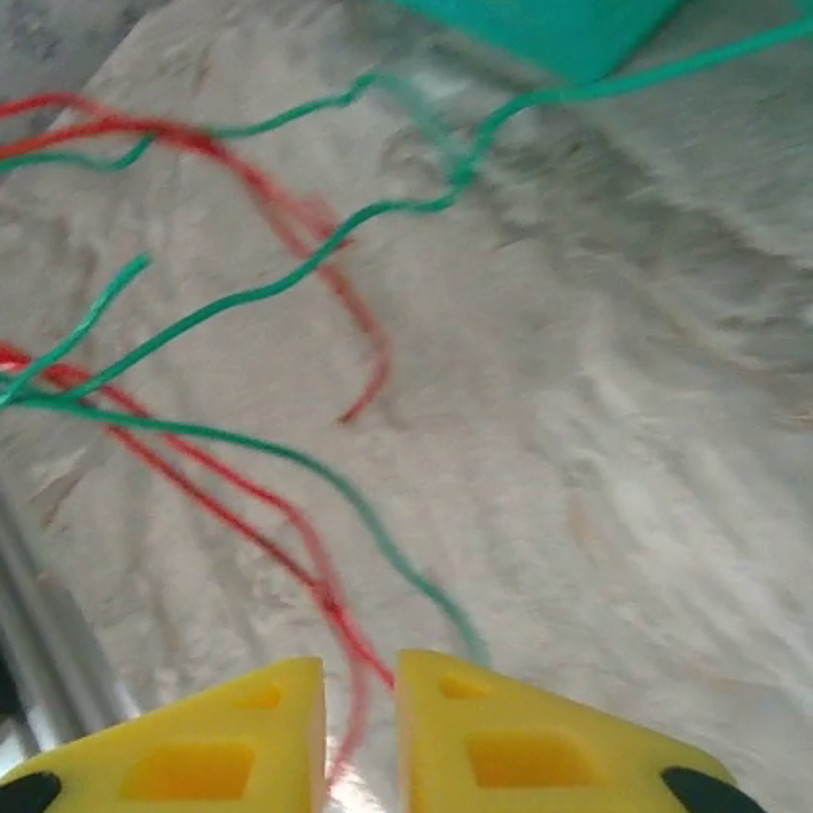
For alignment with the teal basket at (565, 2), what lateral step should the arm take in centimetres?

right 7.9cm

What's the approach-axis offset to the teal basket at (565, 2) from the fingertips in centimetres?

24.7cm

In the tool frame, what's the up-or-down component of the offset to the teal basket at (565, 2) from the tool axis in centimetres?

up 8.7cm

